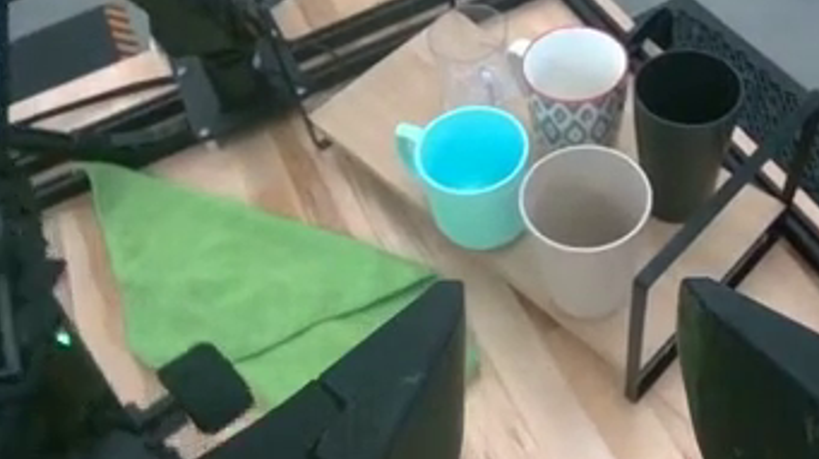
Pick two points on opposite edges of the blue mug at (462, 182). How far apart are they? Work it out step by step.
Physical span ≈ 11.0 cm
Edge pixels: (462, 109), (462, 246)
Span in pixels = 246 - 109 = 137 px
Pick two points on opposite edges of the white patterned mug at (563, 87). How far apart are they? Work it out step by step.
Physical span ≈ 7.6 cm
Edge pixels: (526, 89), (624, 85)
Span in pixels = √((624 - 526)² + (89 - 85)²) = 98 px
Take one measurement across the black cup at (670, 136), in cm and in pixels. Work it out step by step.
Physical span ≈ 6.4 cm
Edge pixels: (637, 136), (728, 136)
Span in pixels = 728 - 637 = 91 px
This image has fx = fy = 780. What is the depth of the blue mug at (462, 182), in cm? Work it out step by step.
Depth = focal length · physical span / span in pixels = 780 · 11.0 / 137 = 62.6 cm
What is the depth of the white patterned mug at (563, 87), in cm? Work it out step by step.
Depth = focal length · physical span / span in pixels = 780 · 7.6 / 98 = 60.5 cm
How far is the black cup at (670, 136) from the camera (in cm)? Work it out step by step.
Depth = focal length · physical span / span in pixels = 780 · 6.4 / 91 = 54.9 cm
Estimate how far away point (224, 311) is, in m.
0.676
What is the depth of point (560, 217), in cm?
56.2
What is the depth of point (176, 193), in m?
0.774
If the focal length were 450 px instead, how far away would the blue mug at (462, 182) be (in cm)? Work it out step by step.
Depth = focal length · physical span / span in pixels = 450 · 11.0 / 137 = 36.1 cm
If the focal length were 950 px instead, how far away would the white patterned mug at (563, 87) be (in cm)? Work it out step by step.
Depth = focal length · physical span / span in pixels = 950 · 7.6 / 98 = 73.7 cm
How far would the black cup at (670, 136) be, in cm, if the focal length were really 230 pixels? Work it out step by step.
Depth = focal length · physical span / span in pixels = 230 · 6.4 / 91 = 16.2 cm
